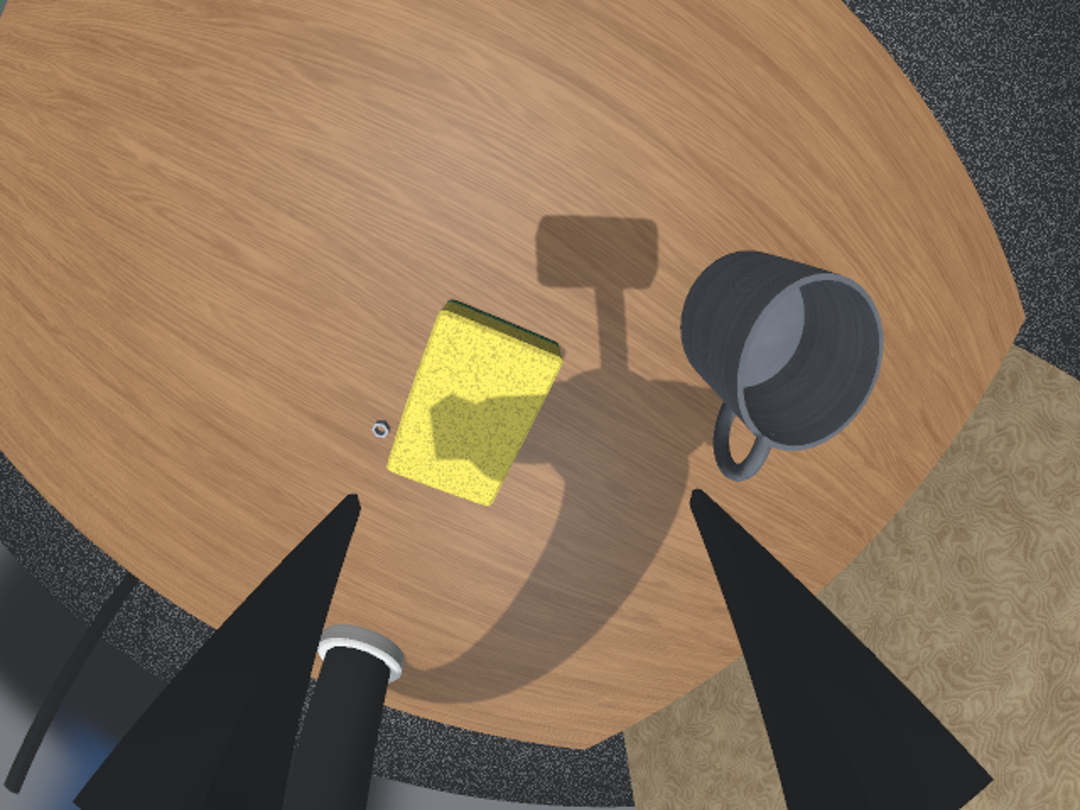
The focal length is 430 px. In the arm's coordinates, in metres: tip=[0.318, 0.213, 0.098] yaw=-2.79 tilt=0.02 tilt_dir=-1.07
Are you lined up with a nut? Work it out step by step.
Nut: at (378, 432)
Going straight down, the gripper lands at: (524, 371)
Offset right in the image ≈ -0.093 m
Offset up in the image ≈ -0.050 m
Image right, in the arm's axes = (cos(yaw), sin(yaw)) = (cos(-2.79), sin(-2.79)) = (-0.939, -0.344)
Image up, in the arm's axes = (-sin(yaw), cos(yaw)) = (0.344, -0.939)
Move = offset right * image right + offset up * image up = -0.093 * (-0.939, -0.344) + (-0.050) * (0.344, -0.939) = (0.070, 0.079) m
Target = tip + move = (0.318, 0.213) + (0.070, 0.079) = (0.388, 0.292) m
Distance to move = sqrt(0.070^2 + 0.079^2) = 0.106 m
Lined up (within 0.02 m)? 0.106 >= 0.02, so no
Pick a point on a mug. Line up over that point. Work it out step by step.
Mug: at (788, 355)
Going straight down, the gripper lands at: (524, 371)
Offset right in the image ≈ 0.167 m
Offset up in the image ≈ 0.003 m
Image right, in the arm's axes = (cos(yaw), sin(yaw)) = (cos(-2.79), sin(-2.79)) = (-0.939, -0.344)
Image up, in the arm's axes = (-sin(yaw), cos(yaw)) = (0.344, -0.939)
Move = offset right * image right + offset up * image up = 0.167 * (-0.939, -0.344) + 0.003 * (0.344, -0.939) = (-0.156, -0.060) m
Target = tip + move = (0.318, 0.213) + (-0.156, -0.060) = (0.162, 0.153) m
Distance to move = sqrt((-0.156)^2 + (-0.060)^2) = 0.167 m
Already lined up (within 0.02 m)? 0.167 >= 0.02, so no
